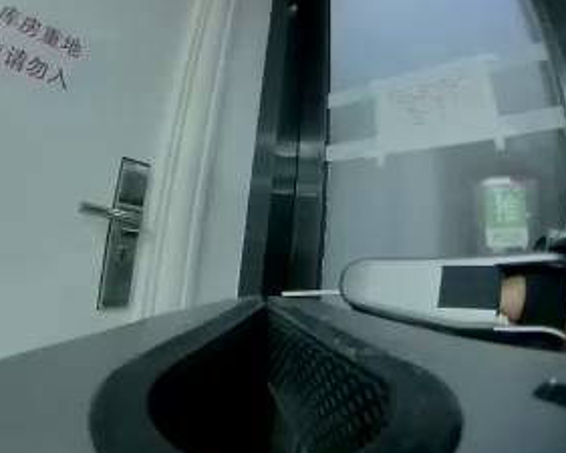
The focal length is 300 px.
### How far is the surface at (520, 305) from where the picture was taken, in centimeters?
It's about 12.1 cm away.

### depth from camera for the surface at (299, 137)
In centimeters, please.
About 100.9 cm.

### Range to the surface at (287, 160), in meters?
That's 0.991 m.

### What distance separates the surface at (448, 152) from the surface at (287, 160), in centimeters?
Around 49.6 cm.

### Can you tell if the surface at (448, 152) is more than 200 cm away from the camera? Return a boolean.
false

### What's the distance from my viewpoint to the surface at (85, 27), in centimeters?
The depth is 48.7 cm.

